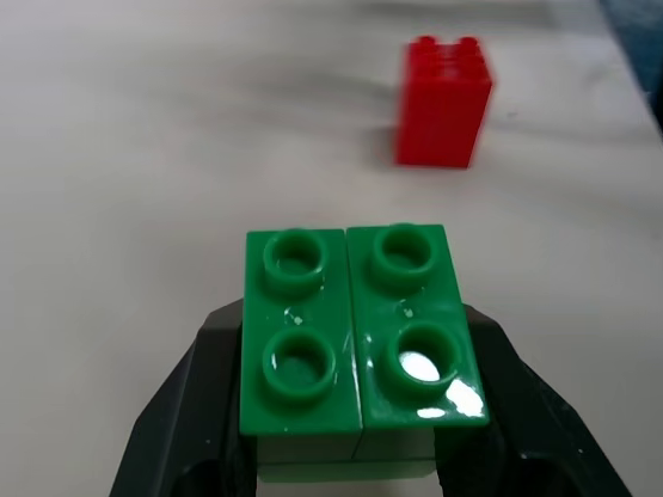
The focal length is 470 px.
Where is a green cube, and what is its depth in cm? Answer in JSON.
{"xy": [300, 403], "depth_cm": 6.3}
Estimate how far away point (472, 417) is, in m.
0.06
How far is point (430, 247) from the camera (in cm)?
7.3
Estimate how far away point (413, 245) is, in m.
0.07
